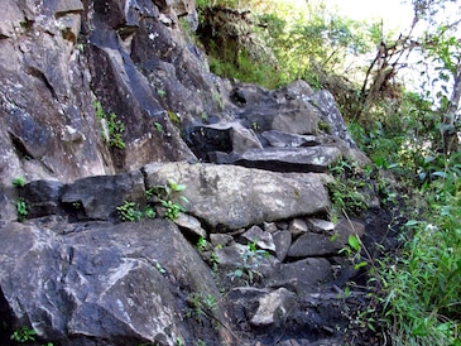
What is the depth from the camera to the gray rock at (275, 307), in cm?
409.4
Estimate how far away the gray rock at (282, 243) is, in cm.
473.8
